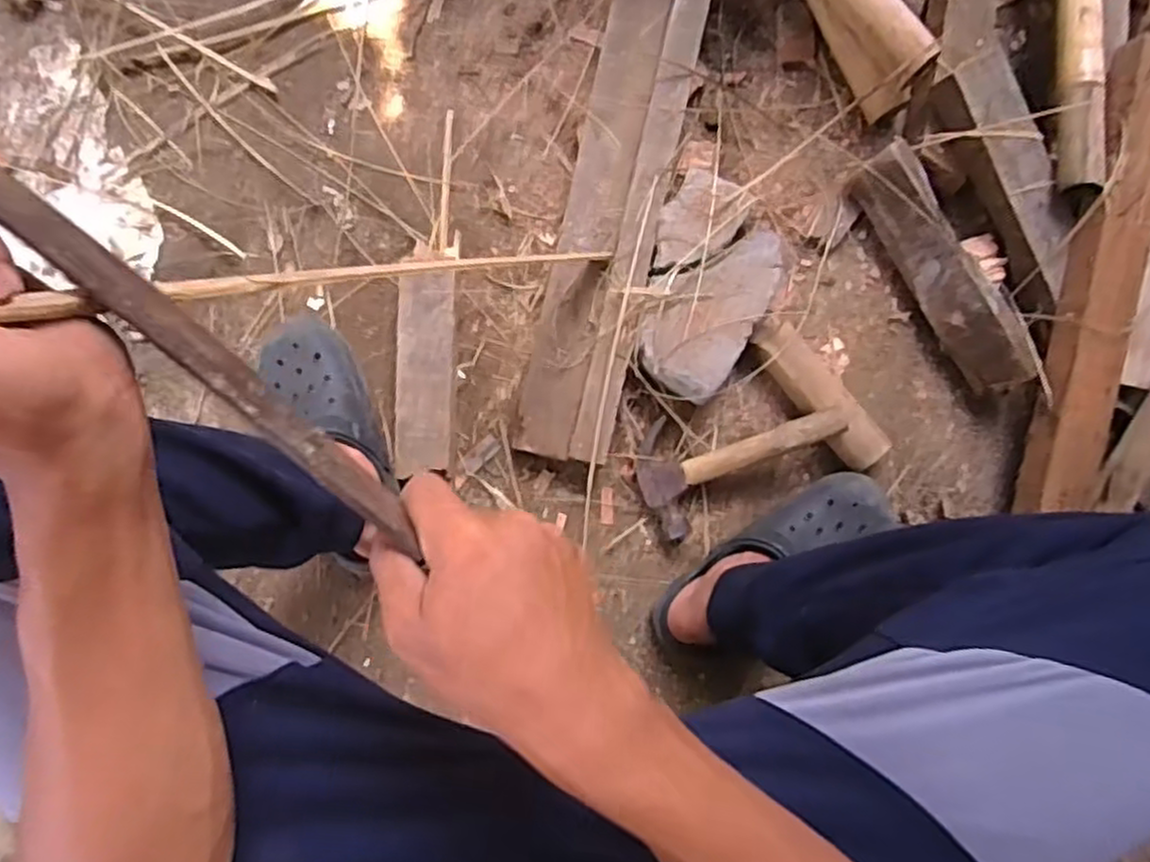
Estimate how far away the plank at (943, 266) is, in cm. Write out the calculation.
Edges: (869, 160), (1017, 390)
Actual span parallel to the image plane ~ 28.2 cm
Apparent span = sqrt((1017 - 869)**2 + (390 - 160)**2) = 274 px
Focal length ~ 760 px
Distance from the camera = focal length * actual span / apparent span = 760 * 28.2 / 274 = 78.2 cm
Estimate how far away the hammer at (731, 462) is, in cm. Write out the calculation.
Edges: (660, 526), (837, 409)
Actual span parallel to the image plane ~ 22.1 cm
Apparent span = sqrt((837 - 660)**2 + (526 - 409)**2) = 212 px
Distance from the camera = focal length * actual span / apparent span = 760 * 22.1 / 212 = 79.2 cm
